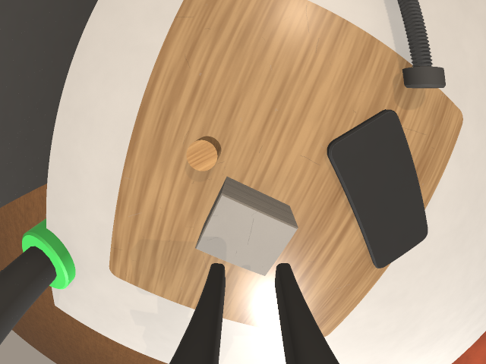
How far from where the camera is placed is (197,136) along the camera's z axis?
0.581ft

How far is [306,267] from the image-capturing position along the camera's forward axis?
21.3 centimetres

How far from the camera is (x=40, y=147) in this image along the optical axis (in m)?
0.447

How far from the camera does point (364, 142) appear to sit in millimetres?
166

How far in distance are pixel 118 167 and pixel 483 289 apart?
2.071ft

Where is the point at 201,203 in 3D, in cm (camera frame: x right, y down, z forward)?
(-3.5, 1.8, 19.4)

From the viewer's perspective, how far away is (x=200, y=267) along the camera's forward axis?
216 millimetres

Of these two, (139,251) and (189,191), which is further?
(139,251)

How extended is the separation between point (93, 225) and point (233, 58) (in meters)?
0.210

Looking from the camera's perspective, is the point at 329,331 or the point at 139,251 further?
the point at 329,331

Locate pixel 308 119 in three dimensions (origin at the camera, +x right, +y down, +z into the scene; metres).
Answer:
(0.051, -0.048, 0.170)

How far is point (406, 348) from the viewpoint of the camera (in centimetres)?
28.3

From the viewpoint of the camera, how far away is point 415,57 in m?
0.131

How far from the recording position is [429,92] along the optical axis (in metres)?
0.156

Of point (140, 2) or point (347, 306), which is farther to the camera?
point (347, 306)

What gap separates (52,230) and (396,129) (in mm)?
380

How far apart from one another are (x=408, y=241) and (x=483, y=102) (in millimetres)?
189
